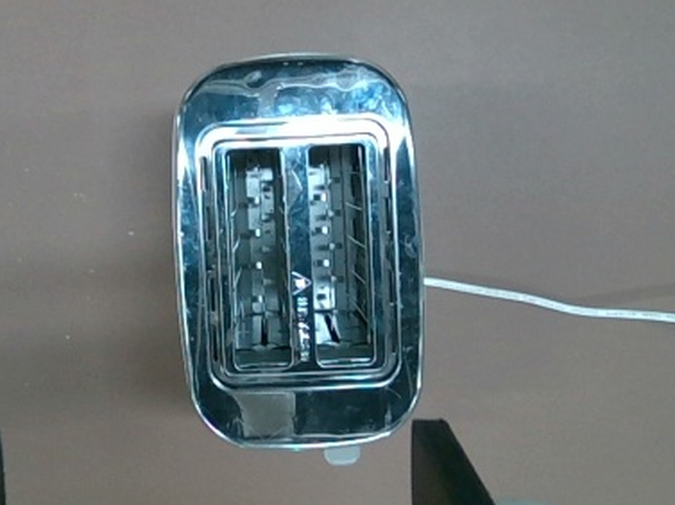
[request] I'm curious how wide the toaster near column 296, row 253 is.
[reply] 0.155 m.
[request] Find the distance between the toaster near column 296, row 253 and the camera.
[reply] 0.443 m.
